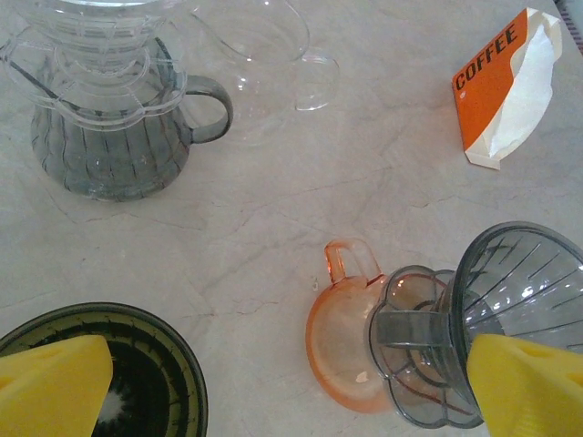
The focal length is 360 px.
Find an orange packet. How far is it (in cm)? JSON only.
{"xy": [491, 86], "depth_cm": 39.7}
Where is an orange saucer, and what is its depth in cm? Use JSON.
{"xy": [342, 331], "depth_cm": 29.4}
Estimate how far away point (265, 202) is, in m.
0.315
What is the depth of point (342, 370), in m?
0.281
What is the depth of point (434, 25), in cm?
50.7
